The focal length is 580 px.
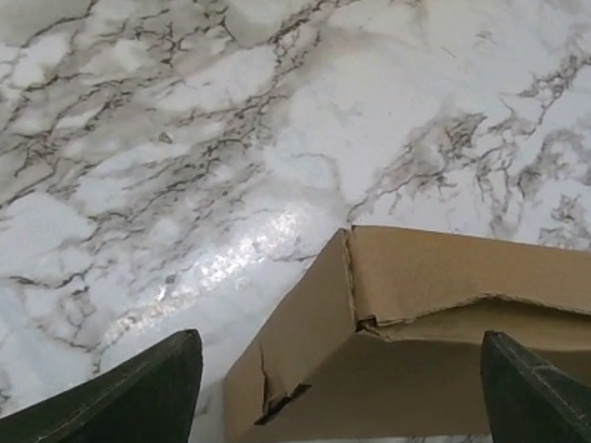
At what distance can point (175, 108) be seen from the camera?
0.984 ft

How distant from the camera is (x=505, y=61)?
15.91 inches

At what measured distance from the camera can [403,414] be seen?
231 mm

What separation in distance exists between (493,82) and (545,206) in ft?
0.304

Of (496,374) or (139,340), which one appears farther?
(139,340)

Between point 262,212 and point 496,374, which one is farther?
point 262,212

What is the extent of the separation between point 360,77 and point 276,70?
53mm

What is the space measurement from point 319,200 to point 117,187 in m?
0.099

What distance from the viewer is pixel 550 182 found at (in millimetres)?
379

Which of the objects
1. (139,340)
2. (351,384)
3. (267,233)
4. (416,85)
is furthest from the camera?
(416,85)

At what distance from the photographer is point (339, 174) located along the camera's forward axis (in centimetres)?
32.1

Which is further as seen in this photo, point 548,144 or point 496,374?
point 548,144

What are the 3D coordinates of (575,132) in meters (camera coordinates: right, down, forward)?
(0.203, -0.065, 0.407)

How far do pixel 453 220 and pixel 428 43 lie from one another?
12.2 centimetres

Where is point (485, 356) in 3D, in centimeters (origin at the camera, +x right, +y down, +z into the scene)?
(4.9, 3.5, 14.4)

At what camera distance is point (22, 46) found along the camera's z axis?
28.4 cm

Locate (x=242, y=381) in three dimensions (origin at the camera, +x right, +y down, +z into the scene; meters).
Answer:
(-0.021, 0.065, 0.234)

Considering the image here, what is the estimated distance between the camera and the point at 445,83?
0.375 m

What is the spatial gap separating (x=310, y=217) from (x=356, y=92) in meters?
0.088

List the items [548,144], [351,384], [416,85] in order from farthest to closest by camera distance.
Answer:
[548,144]
[416,85]
[351,384]

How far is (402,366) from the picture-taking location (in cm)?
17.0

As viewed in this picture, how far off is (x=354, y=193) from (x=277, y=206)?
4.6 centimetres

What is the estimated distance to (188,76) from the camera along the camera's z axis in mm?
309
